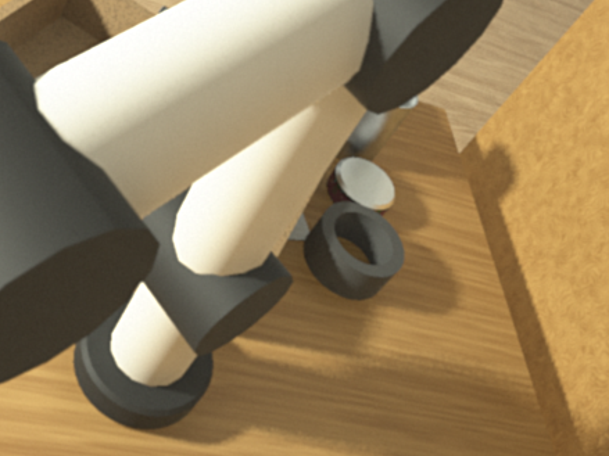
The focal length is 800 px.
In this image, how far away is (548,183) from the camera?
116.9 cm

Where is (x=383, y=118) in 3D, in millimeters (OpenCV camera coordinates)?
(99, -139, 1025)

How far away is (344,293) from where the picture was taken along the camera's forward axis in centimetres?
91.4

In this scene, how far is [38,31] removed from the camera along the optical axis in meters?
0.951

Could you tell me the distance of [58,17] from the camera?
989 millimetres

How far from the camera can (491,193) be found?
1.281m

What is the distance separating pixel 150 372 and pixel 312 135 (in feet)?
1.001

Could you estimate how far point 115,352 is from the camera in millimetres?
691

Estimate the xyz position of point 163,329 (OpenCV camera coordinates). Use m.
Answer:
(-0.113, 0.081, 0.635)

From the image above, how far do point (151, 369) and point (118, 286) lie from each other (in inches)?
14.73

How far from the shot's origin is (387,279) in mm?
913

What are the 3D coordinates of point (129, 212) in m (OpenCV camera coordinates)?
(-0.064, -0.005, 0.289)

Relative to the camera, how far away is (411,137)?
119.2cm

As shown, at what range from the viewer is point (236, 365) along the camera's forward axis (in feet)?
2.608
